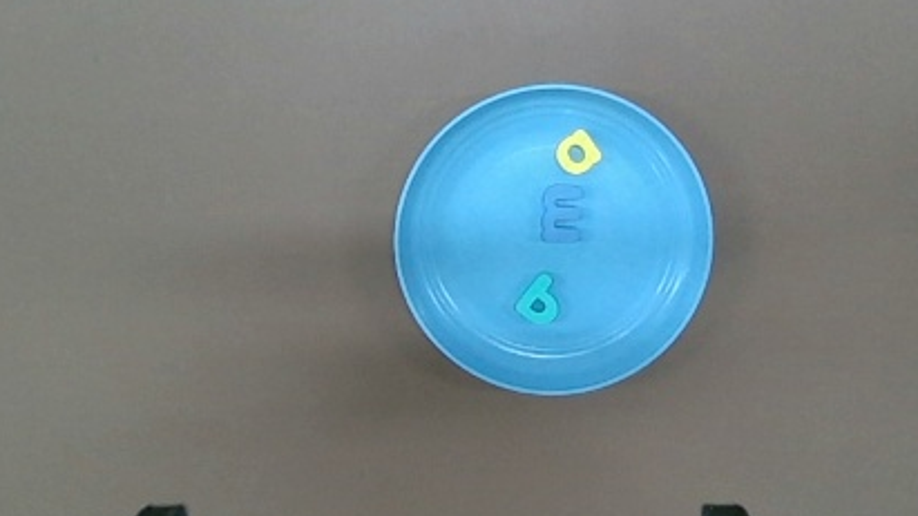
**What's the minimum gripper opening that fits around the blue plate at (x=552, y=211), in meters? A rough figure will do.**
0.20m

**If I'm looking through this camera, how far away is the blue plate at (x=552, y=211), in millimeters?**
550mm

